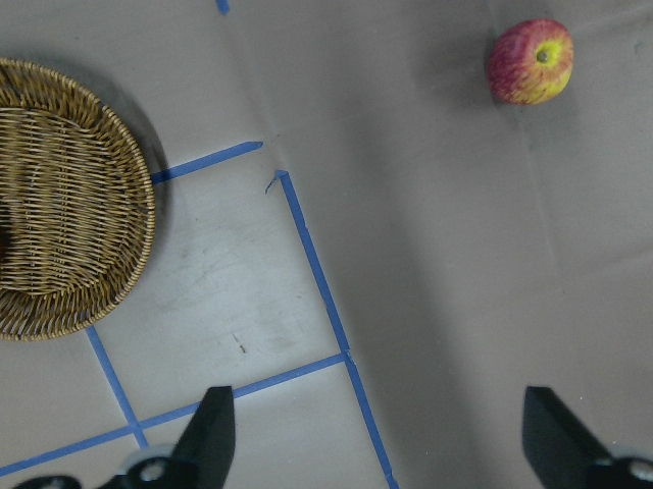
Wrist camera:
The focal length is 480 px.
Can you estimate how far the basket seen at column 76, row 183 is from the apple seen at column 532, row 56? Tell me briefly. approx 0.414 m
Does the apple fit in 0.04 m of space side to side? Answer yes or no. No.
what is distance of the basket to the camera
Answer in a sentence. The basket sits about 0.438 m away.
